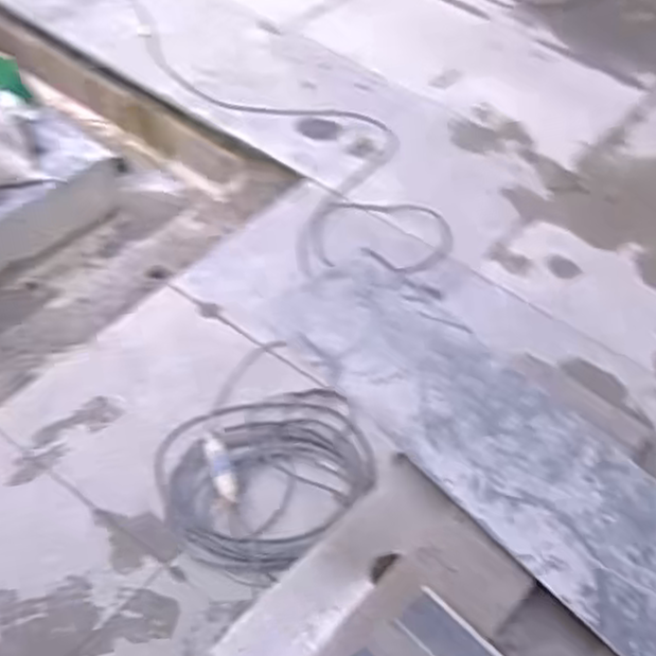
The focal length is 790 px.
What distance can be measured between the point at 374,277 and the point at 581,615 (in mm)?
543

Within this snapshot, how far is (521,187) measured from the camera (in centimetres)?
254.3

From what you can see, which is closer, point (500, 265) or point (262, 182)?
point (500, 265)

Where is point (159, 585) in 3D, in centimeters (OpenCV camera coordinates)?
(-35.0, 53.4, 159.6)

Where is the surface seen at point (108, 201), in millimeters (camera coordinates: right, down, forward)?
(-661, -364, 2563)

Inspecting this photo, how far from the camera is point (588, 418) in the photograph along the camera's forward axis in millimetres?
980

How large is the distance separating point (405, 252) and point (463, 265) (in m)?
0.17

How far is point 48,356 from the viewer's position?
2068 millimetres

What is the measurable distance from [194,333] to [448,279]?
73.6cm

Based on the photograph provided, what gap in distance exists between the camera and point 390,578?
85.4cm

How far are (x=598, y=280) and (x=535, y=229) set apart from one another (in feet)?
0.82

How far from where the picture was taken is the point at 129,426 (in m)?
1.87

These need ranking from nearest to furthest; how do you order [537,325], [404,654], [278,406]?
[404,654] → [278,406] → [537,325]

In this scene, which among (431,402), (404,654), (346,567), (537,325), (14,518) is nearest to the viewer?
(404,654)

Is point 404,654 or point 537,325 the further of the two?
point 537,325

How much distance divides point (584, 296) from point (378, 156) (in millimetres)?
771

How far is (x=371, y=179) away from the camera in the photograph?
2480 millimetres

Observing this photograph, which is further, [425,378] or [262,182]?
[262,182]

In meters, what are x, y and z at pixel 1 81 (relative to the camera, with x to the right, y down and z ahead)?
(-0.946, -0.696, 2.545)

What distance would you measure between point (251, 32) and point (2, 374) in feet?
4.73

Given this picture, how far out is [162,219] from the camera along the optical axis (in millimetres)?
2796

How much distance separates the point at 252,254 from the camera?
7.596 ft

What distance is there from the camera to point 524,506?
2.911ft
